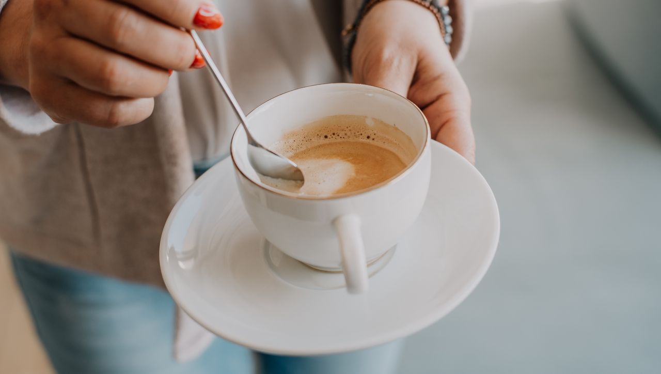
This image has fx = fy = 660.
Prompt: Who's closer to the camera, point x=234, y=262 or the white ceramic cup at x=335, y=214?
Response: white ceramic cup at x=335, y=214

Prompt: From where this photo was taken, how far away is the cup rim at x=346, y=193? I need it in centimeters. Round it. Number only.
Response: 29

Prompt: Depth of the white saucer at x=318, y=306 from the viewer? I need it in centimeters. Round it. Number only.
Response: 30

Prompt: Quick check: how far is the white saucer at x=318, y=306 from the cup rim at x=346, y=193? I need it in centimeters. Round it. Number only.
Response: 5

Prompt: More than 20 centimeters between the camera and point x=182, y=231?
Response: yes

